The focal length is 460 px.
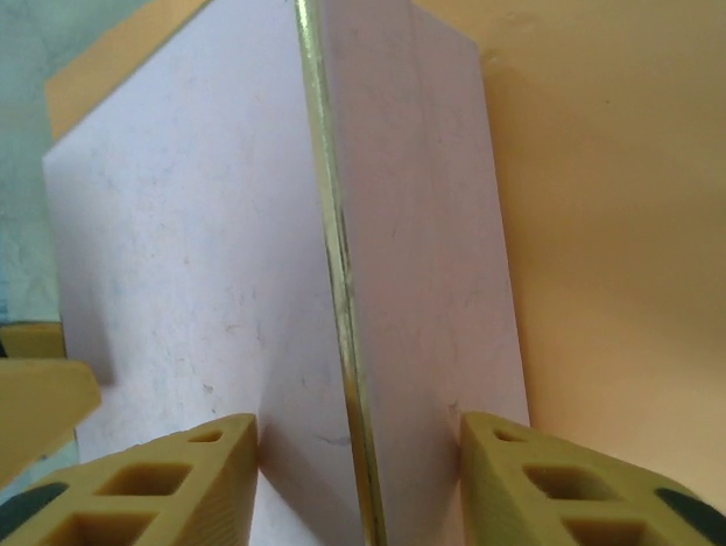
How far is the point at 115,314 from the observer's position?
0.456ft

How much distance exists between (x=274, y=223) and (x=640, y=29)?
3.92 inches

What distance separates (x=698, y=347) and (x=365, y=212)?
0.092 m

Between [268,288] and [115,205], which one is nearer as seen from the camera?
[268,288]

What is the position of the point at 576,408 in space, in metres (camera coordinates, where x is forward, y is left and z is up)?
(0.130, -0.060, -0.038)

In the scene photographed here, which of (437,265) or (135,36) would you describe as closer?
(437,265)

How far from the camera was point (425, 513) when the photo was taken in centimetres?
8.1

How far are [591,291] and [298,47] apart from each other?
9.6cm

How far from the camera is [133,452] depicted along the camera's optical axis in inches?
2.93

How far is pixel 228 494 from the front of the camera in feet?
0.251

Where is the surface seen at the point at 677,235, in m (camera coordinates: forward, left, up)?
(0.110, -0.076, 0.009)

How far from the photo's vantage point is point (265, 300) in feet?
0.291

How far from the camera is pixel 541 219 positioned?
13.0cm

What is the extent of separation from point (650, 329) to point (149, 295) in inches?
5.14

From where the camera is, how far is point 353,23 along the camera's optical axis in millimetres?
79

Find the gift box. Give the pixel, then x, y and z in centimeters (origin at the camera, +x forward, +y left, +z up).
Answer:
[184, 260], at (10.9, 4.3, 0.3)

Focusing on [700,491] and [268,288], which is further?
[700,491]

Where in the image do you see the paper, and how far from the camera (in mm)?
[615, 202], 118 mm

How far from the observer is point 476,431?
3.27 inches
